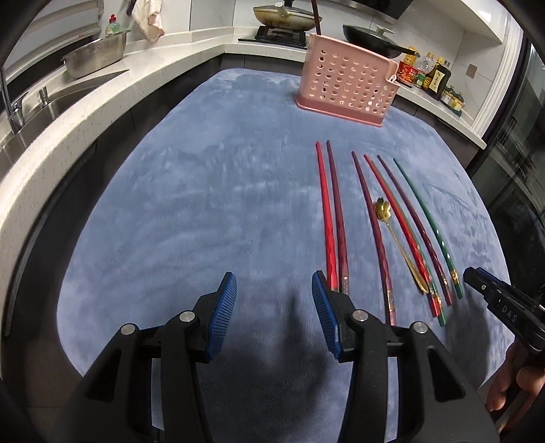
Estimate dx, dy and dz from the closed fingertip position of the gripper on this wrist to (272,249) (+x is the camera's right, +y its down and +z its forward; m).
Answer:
(-0.001, -0.011, 0.048)

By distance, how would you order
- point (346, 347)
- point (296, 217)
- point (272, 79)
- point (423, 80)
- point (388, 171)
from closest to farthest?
1. point (346, 347)
2. point (296, 217)
3. point (388, 171)
4. point (272, 79)
5. point (423, 80)

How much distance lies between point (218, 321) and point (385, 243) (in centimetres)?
18.5

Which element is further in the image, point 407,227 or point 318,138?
point 318,138

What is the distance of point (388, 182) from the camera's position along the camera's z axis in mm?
259

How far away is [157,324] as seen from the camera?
0.128 meters

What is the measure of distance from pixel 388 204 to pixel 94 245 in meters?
0.316

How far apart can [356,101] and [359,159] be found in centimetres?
14.0

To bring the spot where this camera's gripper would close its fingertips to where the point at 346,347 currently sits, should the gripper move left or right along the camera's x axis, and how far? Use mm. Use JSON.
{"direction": "right", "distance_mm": 27}

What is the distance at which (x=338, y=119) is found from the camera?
0.344 m

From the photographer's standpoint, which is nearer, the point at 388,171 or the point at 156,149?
the point at 156,149

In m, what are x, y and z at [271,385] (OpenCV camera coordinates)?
(-0.001, 0.118, 0.116)

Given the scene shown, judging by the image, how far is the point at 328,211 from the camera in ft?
0.691

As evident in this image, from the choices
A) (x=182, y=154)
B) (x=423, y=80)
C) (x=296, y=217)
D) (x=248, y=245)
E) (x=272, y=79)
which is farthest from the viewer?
(x=423, y=80)

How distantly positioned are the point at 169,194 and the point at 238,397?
19.3 centimetres

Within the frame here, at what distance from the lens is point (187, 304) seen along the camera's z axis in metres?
0.141

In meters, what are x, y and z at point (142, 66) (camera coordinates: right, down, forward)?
(-0.297, -0.351, 0.306)

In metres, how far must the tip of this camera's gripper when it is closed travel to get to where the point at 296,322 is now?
0.048

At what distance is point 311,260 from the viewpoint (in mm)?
177

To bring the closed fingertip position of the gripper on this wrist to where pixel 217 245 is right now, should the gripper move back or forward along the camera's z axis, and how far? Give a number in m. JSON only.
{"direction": "forward", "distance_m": 0.042}

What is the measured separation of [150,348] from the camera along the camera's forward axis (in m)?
0.061

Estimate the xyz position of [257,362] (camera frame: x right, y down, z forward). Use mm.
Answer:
(-12, 101, 125)

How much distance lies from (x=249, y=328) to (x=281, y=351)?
0.030m

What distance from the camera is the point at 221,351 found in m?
0.126

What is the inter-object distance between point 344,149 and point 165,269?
0.903ft

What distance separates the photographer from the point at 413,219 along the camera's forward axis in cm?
22.7

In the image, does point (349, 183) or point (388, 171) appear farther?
point (388, 171)
